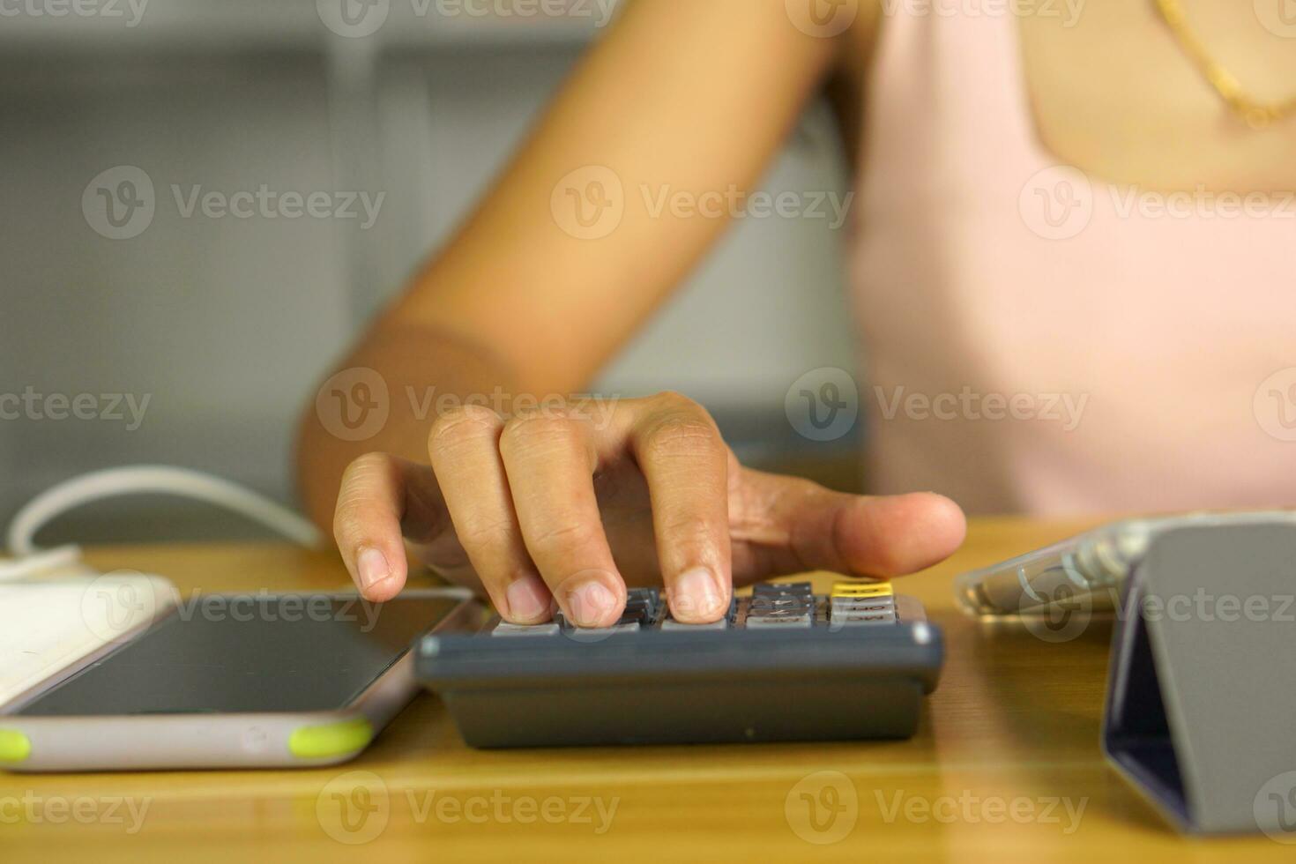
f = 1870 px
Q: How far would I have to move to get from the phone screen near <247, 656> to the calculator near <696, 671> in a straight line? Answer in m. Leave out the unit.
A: 0.111
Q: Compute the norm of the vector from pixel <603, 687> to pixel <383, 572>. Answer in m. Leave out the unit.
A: 0.074
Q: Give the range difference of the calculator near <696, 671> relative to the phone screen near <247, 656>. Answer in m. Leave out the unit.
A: -0.056
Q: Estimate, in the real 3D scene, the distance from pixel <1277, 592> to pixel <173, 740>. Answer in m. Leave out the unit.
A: 0.206
